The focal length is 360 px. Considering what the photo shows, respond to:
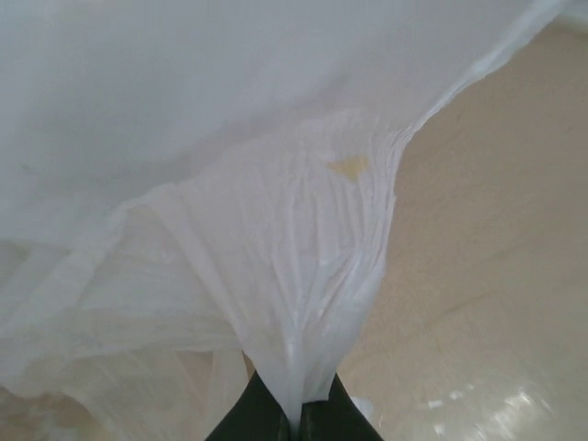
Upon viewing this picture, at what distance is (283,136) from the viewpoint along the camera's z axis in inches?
7.05

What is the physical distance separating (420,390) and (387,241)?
0.067 meters

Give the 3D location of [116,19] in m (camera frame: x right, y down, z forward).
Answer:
(-0.093, -0.105, 0.188)

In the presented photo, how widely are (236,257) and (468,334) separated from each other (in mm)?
110

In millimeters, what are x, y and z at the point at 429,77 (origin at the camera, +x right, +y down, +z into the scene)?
(72, -73, 185)

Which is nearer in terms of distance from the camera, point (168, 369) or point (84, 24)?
point (168, 369)

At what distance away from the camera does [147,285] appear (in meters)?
0.158

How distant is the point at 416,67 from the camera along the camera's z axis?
18.6 cm

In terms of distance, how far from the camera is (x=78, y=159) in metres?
0.175

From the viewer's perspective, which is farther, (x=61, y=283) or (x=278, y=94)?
(x=278, y=94)

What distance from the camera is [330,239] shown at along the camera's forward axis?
0.165 m

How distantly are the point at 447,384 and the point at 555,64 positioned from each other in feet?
0.572

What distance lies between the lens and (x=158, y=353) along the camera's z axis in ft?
0.506

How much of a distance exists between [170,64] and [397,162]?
12.7cm

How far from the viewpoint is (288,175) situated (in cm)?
17.4

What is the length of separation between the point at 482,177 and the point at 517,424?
0.111 metres

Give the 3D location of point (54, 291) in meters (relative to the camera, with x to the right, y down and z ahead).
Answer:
(-0.105, 0.033, 0.158)

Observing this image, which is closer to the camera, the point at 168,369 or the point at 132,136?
the point at 168,369

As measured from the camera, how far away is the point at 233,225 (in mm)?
167

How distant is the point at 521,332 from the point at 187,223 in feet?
0.524

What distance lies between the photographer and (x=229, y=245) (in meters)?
0.163
